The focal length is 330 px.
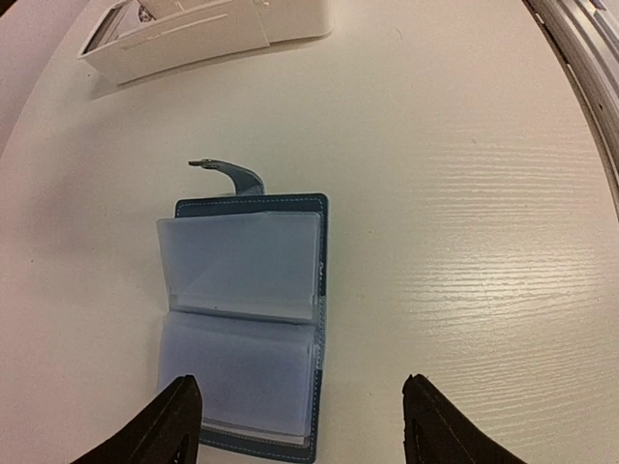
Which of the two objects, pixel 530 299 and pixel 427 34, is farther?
pixel 427 34

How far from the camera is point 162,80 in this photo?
29.2 centimetres

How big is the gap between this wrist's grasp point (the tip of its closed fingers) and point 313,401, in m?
0.082

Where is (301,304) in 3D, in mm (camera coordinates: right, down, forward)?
(0, 43, 181)

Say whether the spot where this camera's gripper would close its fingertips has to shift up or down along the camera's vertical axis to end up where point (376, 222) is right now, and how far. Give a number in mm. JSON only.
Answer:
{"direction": "up", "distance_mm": 55}

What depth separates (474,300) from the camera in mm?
169

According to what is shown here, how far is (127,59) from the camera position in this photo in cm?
27.2

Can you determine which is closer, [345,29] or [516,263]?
[516,263]

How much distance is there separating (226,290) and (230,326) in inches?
0.85

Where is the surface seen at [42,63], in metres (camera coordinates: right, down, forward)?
(-0.476, -0.300, 0.425)

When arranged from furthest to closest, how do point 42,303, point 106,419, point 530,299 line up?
point 42,303 → point 106,419 → point 530,299

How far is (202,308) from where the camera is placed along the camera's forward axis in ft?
0.636

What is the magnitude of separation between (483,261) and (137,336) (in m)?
0.232

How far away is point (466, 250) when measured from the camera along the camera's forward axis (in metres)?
0.179

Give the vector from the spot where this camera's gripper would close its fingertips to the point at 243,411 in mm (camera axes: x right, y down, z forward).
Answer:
(-32, 52, 73)

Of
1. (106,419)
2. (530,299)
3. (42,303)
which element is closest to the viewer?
(530,299)

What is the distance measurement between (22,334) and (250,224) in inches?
10.61

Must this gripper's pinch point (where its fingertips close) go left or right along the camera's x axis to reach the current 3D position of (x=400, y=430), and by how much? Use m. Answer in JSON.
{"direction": "right", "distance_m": 0.056}

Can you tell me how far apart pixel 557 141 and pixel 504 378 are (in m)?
0.170

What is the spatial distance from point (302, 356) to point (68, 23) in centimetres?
74.0

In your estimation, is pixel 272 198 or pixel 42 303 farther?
pixel 42 303

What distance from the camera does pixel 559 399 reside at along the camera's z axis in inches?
5.30

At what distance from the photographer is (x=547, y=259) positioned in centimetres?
16.4

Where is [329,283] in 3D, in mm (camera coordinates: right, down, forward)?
(17, 33, 191)

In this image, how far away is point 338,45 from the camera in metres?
0.256

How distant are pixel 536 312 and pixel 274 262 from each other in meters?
0.161

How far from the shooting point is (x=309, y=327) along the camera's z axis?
0.177 m
